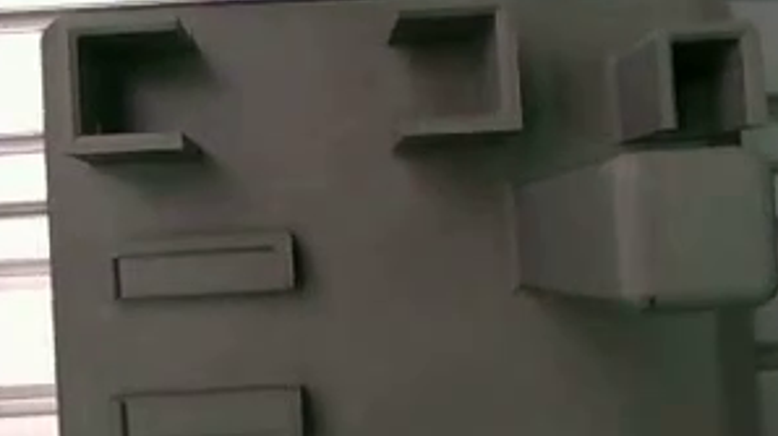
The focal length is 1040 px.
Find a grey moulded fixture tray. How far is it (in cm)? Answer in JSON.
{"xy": [387, 298], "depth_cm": 32.0}
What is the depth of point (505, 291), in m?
0.32
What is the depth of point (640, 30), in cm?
32.6
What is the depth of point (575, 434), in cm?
32.1
